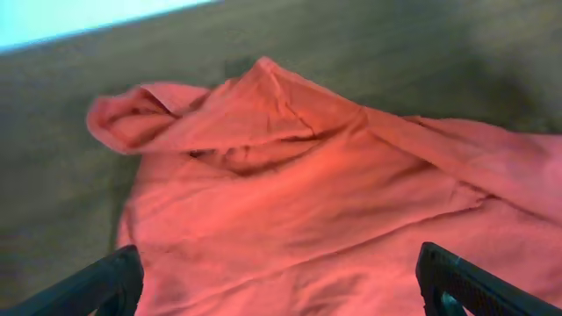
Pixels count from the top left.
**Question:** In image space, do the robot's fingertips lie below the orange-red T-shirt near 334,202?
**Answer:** Yes.

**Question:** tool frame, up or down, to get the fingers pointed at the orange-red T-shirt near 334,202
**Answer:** Down.

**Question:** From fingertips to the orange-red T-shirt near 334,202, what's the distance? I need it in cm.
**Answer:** About 15.9 centimeters.

